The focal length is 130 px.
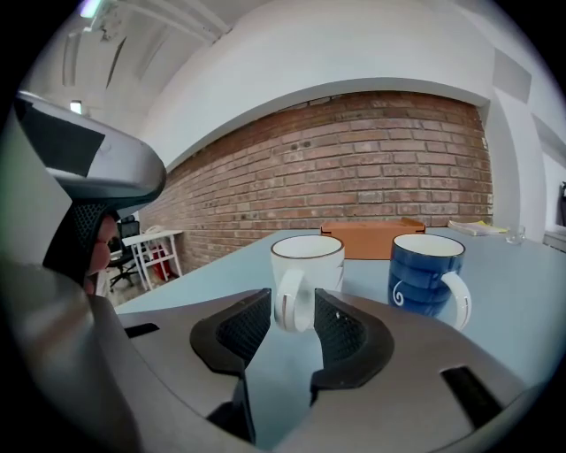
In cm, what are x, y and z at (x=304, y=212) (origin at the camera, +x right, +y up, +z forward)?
(9.5, 6.2, 67.5)

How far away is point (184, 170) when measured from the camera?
1.083 m

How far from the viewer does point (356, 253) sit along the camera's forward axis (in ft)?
0.905

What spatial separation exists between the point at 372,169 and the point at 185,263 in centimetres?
194.5

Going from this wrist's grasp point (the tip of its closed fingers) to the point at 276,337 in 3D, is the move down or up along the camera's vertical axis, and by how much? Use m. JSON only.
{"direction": "down", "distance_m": 0.070}

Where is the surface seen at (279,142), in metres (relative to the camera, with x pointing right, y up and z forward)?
(-0.039, 0.456, 0.664)

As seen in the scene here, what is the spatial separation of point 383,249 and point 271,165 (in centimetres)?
66.8

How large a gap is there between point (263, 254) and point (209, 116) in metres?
0.982

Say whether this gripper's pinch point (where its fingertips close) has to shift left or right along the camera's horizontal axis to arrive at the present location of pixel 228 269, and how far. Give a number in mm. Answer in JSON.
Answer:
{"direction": "left", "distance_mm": 131}

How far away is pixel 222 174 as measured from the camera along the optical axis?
2.858 feet

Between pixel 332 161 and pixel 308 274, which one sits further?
pixel 332 161

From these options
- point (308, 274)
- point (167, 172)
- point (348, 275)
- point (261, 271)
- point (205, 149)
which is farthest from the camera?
point (167, 172)

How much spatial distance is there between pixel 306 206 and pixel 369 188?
0.308 m

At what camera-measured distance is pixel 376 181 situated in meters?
0.513

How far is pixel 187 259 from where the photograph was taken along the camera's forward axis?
131.7 cm

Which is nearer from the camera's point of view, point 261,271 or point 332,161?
point 261,271

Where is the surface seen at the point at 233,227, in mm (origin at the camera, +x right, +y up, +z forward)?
(-373, -20, 900)

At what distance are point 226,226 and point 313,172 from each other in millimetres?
692

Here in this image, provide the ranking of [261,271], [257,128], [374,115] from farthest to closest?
[257,128] → [374,115] → [261,271]

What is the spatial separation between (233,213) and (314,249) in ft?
2.728

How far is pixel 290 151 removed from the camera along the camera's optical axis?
2.131 ft

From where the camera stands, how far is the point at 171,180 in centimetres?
123.8

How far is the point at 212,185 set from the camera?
0.928 metres

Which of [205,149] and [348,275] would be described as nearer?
[348,275]

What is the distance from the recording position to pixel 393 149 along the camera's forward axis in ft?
1.488

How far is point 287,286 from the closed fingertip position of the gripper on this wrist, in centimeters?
1.3

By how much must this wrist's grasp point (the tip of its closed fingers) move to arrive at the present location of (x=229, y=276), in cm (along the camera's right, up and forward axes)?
(-11.5, -5.8, 15.8)
